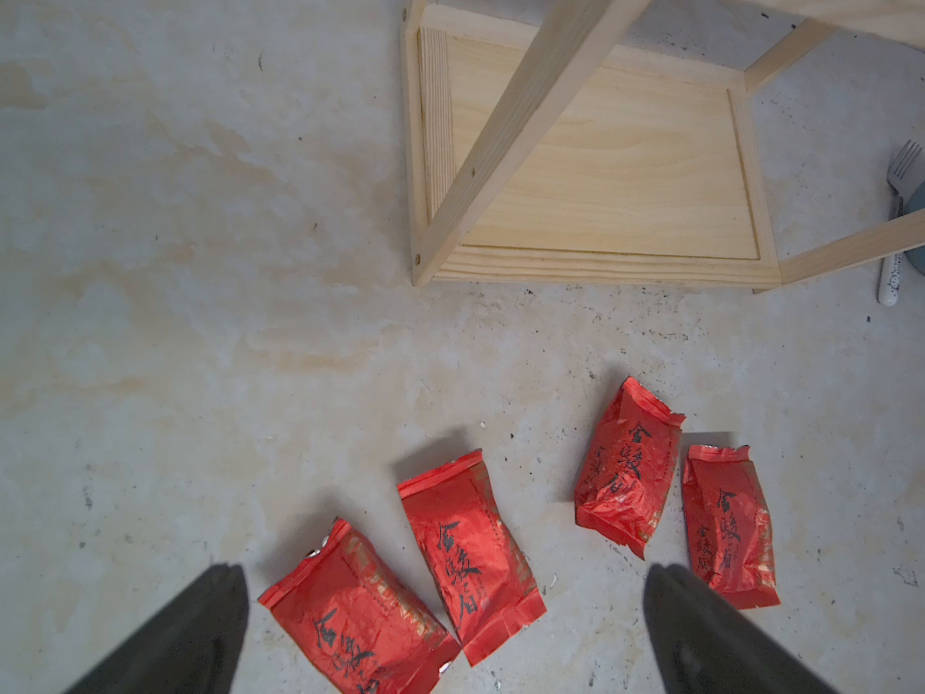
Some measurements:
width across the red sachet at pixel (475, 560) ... 0.051 metres
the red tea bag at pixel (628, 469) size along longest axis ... 0.093 metres
